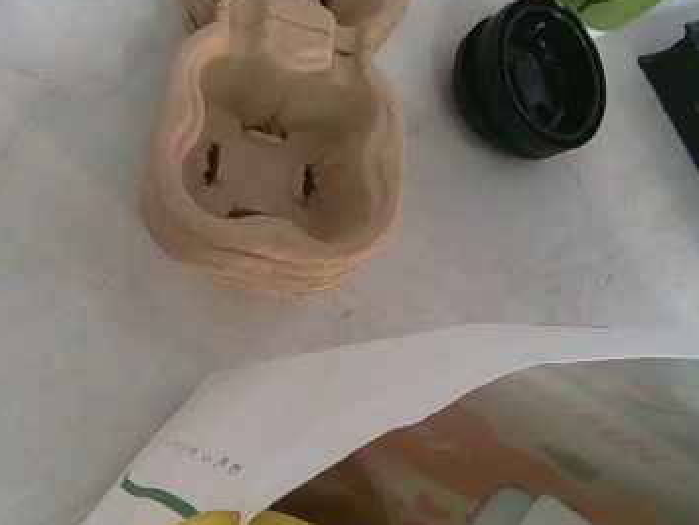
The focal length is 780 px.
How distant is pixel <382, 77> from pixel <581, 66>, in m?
0.182 meters

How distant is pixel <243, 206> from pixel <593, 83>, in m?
0.243 meters

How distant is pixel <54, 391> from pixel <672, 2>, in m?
0.512 meters

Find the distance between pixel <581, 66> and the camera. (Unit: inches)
19.0 inches

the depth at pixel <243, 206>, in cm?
34.8 centimeters

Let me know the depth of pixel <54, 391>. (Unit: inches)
12.9 inches

